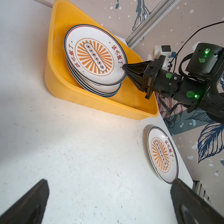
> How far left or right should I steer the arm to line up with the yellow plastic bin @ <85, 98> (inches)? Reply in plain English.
Around 1.8in left.
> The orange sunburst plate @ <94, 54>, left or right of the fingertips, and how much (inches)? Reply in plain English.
Looks like 1.4in left.
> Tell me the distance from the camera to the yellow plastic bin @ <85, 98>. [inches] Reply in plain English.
Roughly 10.5in.
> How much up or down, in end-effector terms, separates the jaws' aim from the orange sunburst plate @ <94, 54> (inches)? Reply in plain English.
Approximately 2.4in up.
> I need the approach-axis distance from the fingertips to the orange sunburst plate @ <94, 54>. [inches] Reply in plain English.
Roughly 13.0in.
